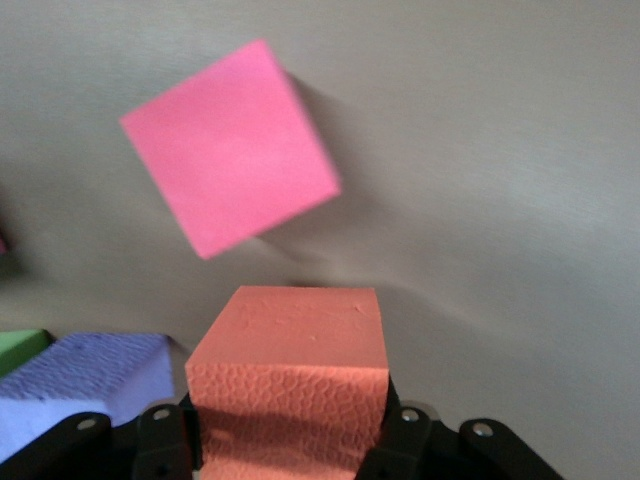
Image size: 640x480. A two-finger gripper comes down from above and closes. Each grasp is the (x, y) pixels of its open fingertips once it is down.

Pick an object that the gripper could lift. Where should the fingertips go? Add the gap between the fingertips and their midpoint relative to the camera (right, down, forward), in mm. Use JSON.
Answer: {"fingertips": [[202, 55], [293, 243]], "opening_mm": 88, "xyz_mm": [-32, -39, 169]}

